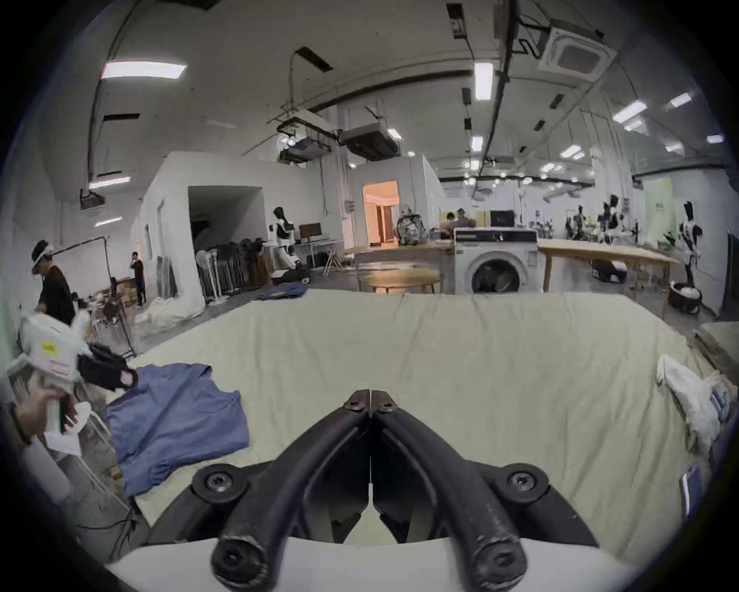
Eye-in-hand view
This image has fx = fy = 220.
Do you think point <234, 180> or point <248, 379> is closer to the camera?
=> That would be point <248, 379>.
How much more remote from the camera is point <395, 150> than point <188, 236>? [meters]
=> That's about 2.55 meters.
Does the camera see point <410, 333> at a greater distance than point <341, 215>?
=> no
Please tell me the depth of point <399, 249> as seen from the camera. [meters]
=> It's 1.60 meters away.
